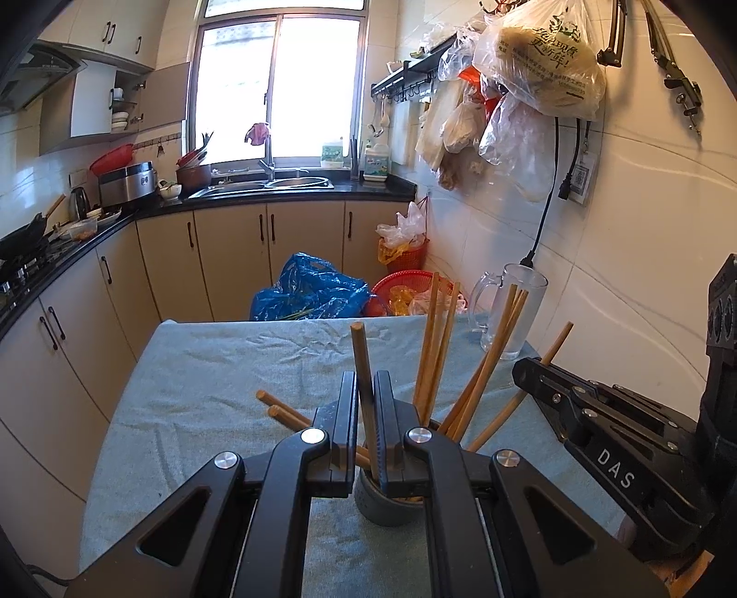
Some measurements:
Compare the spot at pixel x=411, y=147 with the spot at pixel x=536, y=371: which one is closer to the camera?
the spot at pixel x=536, y=371
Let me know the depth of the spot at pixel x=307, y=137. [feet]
approximately 5.1 ft
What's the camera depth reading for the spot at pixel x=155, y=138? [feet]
approximately 3.9 ft
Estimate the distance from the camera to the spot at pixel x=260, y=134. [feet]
approximately 4.1 ft
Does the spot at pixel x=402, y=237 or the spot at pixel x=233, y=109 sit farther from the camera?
the spot at pixel x=233, y=109
